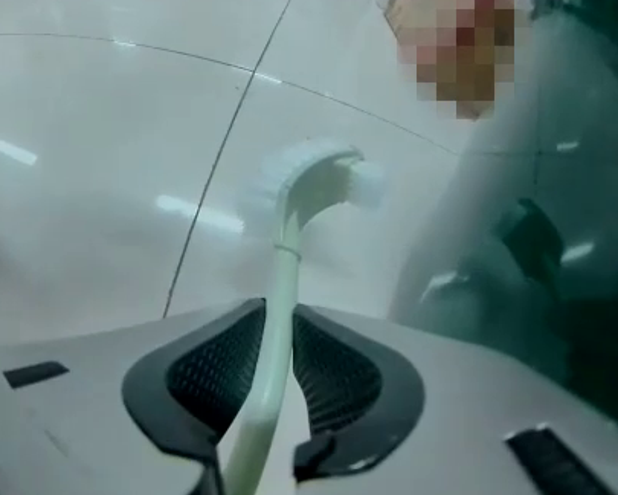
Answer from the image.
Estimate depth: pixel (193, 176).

The range from the camera to pixel (193, 176) is 9.4 inches.

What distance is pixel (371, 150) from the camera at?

Judging by eye, pixel (371, 150) is 13.7 inches from the camera.

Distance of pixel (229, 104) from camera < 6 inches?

no

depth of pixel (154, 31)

Pixel (154, 31) is at a depth of 9.9 inches.

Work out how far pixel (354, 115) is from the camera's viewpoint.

The depth of pixel (354, 115) is 14.2 inches.

